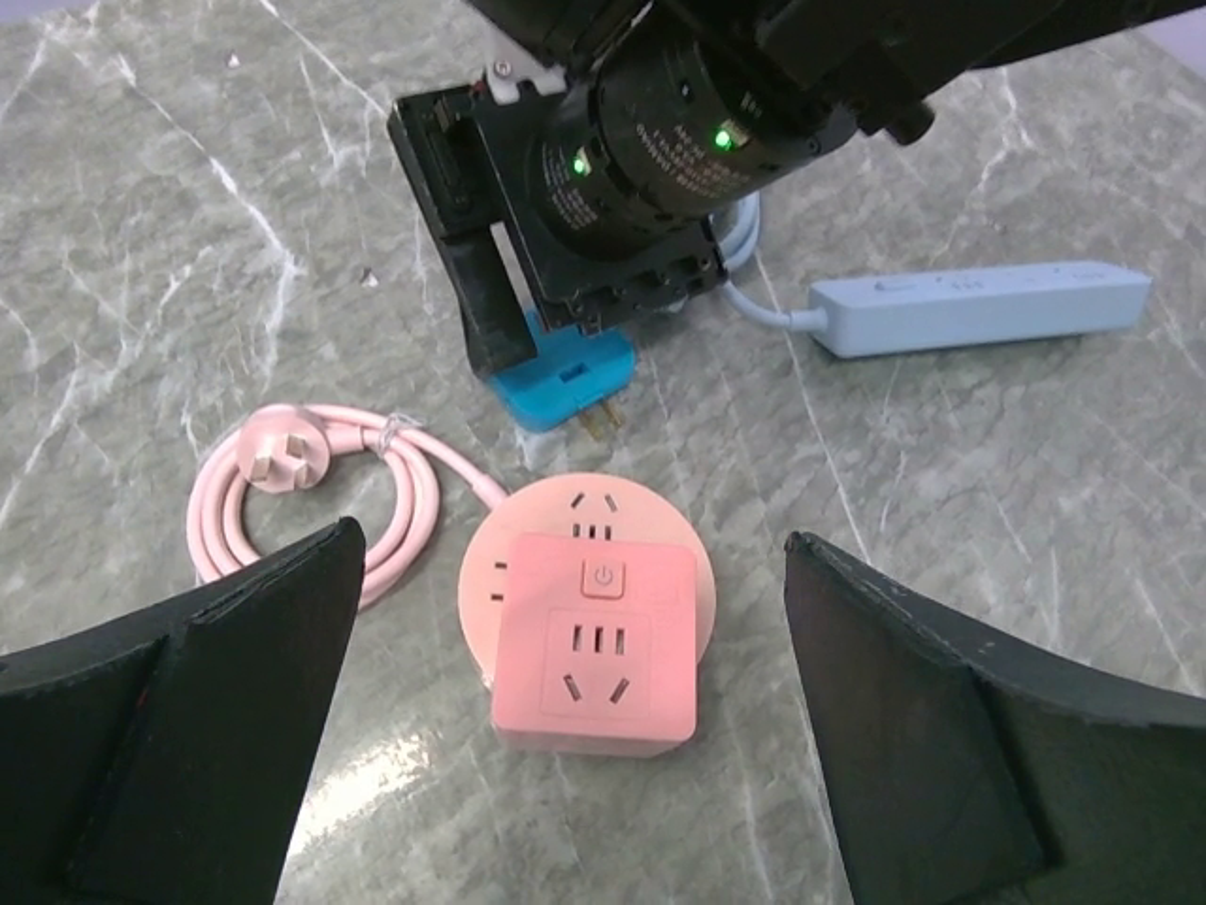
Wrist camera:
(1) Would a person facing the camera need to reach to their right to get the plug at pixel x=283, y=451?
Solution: yes
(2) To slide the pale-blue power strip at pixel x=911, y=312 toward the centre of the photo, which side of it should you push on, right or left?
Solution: right
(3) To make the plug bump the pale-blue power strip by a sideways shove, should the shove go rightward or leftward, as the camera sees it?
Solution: rightward
